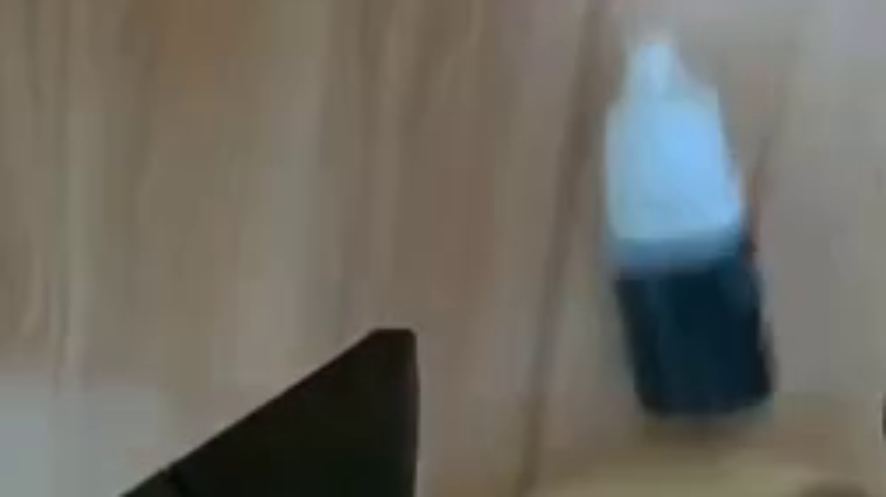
(1) If the small dark bottle at (681, 271) were pushed to the right in the image, would it end up nearer the photo's centre?
Solution: No
(2) Measured horizontally, which side edge of the photo is a shorter distance from the small dark bottle at (681, 271): right or left?
Solution: Right
